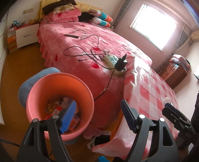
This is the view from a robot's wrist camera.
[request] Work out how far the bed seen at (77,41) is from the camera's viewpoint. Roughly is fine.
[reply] 552 millimetres
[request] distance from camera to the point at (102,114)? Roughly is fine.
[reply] 309 millimetres
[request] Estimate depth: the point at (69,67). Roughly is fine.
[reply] 390 millimetres
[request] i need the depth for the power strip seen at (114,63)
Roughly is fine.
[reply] 444 millimetres
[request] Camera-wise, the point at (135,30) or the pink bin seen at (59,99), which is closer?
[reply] The pink bin seen at (59,99)
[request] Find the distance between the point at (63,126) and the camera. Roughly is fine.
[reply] 62 millimetres
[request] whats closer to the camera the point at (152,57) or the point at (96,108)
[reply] The point at (96,108)
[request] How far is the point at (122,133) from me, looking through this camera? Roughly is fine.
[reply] 109 millimetres
